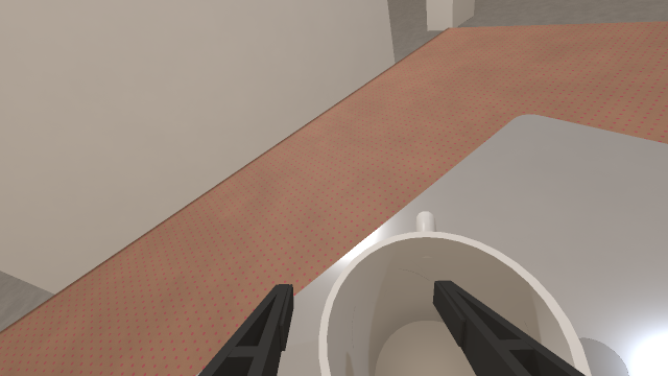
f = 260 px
the mug at (403, 318) horizontal offset from tool tip (millimetres; positive means right):
37
hand-frame displacement to point (474, 106) (millimetres; count right and down and forward as positive):
[179, -81, 278]
fingertip centering move for the coin at (602, 359) (millimetres; positive means right and down):
[136, 70]
claw tip to point (448, 185) distance (millimetres):
206
claw tip to point (408, 226) distance (millimetres):
165
Own-frame vertical TCP shift toward the mug at (403, 318):
down
